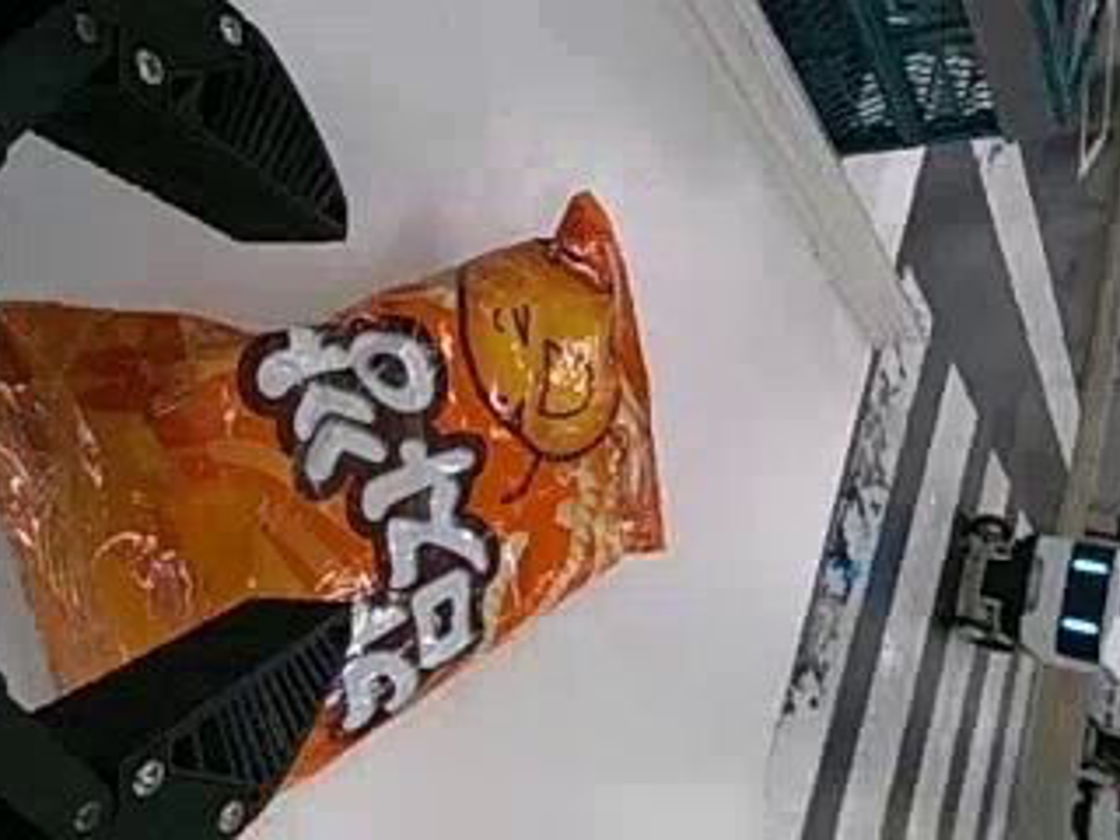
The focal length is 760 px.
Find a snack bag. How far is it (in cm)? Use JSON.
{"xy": [390, 460], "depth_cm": 22.0}
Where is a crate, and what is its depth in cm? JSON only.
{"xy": [883, 57], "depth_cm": 44.8}
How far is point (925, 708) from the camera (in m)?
3.506
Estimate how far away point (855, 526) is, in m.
2.635
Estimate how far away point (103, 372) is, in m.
0.178
